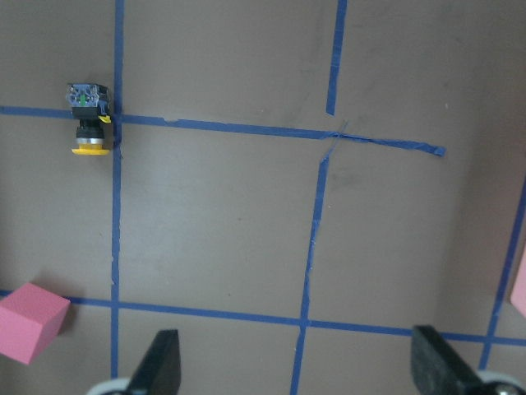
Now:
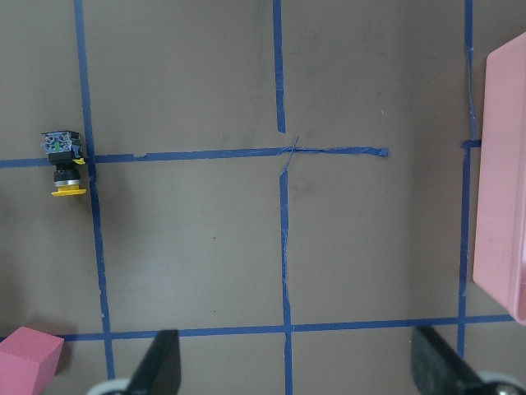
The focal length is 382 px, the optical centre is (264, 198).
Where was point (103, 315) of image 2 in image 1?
[112, 283]
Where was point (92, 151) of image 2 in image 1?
[120, 109]
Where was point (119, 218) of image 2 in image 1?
[141, 185]
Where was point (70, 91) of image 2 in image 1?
[102, 38]
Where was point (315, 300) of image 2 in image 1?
[337, 298]
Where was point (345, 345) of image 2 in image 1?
[361, 348]
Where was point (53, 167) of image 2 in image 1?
[77, 122]
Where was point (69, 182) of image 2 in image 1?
[92, 140]
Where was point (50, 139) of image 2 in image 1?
[76, 91]
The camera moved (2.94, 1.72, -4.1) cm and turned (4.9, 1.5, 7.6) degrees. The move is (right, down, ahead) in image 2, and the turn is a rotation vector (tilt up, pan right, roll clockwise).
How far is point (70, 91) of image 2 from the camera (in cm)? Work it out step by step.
Same point in image 1: (102, 38)
Lens distortion: small
With the camera's turn undone = (102, 38) rotated by (-4.9, -1.5, -7.6) degrees = (78, 96)
Parallax in x = 78 − 70 = 8 px, too small to triangulate
Depth ≈ 46.6 cm
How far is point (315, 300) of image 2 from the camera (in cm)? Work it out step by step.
Same point in image 1: (337, 298)
Lens distortion: small
With the camera's turn undone = (337, 298) rotated by (-4.9, -1.5, -7.6) degrees = (343, 323)
Parallax in x = 343 − 315 = 28 px
Pixels from centre = 343 − 264 = 79 px
Depth = (focal length × move right − pixels from centre × move ahead) / parallax = (382 × 2.94 − 79 × (-4.1)) / 28 = (1123.08 − (-323.9)) / 28 = 1446.98 / 28 = 51.7 cm
